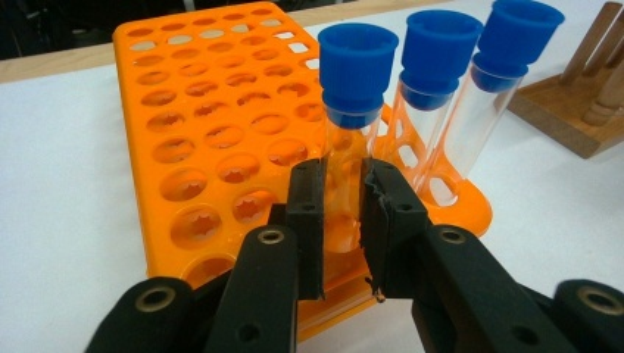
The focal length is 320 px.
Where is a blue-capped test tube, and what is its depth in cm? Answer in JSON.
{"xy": [443, 31], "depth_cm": 7.3}
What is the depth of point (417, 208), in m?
0.07
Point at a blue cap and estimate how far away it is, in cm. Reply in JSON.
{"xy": [358, 44], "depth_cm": 6.0}
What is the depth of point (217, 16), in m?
0.24
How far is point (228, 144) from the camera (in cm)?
14.6
